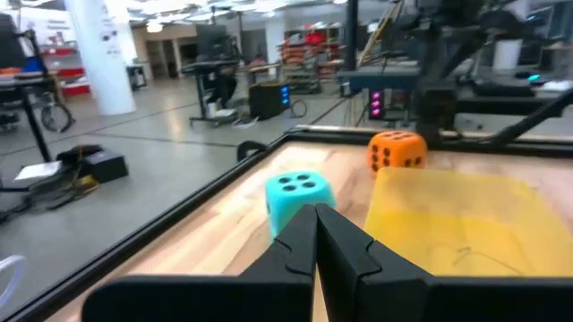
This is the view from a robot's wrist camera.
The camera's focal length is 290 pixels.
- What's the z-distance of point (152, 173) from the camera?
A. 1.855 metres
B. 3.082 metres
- B. 3.082 metres
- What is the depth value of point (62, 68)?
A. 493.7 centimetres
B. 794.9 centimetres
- A. 493.7 centimetres
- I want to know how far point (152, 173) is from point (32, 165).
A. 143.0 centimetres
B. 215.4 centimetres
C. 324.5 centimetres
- A. 143.0 centimetres
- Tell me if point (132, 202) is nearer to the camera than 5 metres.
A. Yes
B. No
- A. Yes
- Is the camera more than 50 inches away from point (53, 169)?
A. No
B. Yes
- B. Yes
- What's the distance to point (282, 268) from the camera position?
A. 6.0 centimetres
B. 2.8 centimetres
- A. 6.0 centimetres
